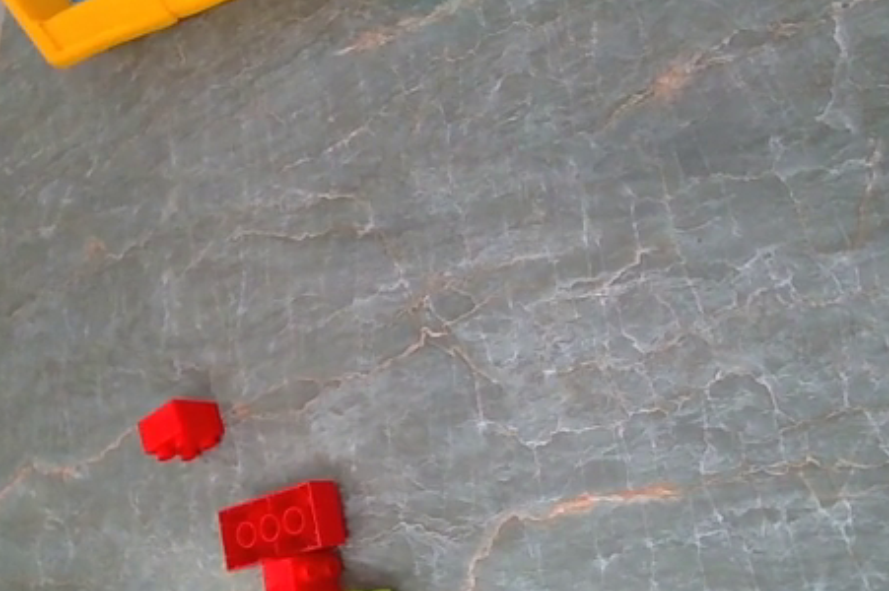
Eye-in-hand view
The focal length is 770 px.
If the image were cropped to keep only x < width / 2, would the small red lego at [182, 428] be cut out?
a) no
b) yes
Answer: a) no
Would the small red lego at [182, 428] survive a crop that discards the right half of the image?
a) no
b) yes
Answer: b) yes
